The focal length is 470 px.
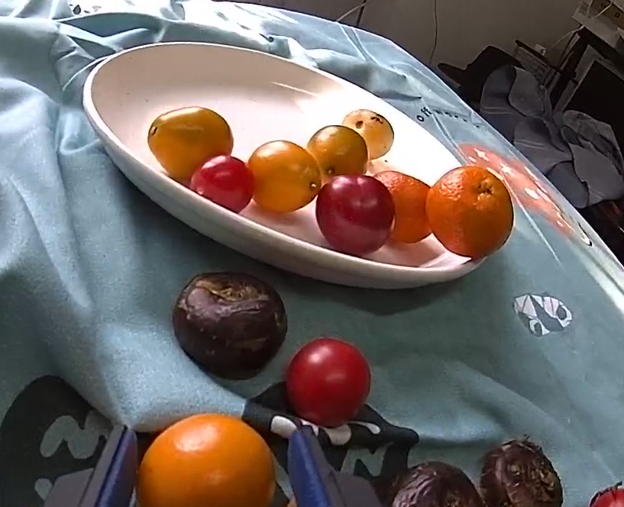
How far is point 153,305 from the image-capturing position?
170 millimetres

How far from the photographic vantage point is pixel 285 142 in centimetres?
22.7

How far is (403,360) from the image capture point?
0.202 m

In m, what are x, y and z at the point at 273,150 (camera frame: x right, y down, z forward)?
(-0.017, -0.050, 0.223)

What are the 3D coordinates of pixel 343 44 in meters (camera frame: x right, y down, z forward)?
(0.053, -0.282, 0.593)

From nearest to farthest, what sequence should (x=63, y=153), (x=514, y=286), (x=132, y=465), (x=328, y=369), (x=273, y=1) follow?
(x=132, y=465)
(x=328, y=369)
(x=63, y=153)
(x=514, y=286)
(x=273, y=1)

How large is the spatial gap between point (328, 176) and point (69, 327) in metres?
0.171

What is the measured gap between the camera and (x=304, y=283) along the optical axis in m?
0.207

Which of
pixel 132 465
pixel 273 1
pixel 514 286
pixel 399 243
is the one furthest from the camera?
pixel 273 1

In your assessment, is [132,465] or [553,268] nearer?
[132,465]

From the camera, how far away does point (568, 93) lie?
1397 millimetres

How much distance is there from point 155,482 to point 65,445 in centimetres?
4.0

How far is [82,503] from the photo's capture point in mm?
72

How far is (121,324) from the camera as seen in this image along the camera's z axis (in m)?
0.157

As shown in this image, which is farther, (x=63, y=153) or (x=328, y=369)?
(x=63, y=153)

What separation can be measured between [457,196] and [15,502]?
213mm

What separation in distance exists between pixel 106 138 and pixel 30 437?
0.420 ft

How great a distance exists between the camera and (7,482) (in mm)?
101

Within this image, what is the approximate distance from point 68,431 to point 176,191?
9.7 centimetres

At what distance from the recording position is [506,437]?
193 millimetres

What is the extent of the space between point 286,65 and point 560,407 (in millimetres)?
317

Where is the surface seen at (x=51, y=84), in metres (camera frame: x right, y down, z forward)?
(-0.163, -0.118, 0.261)

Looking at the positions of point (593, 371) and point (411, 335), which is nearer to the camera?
point (411, 335)
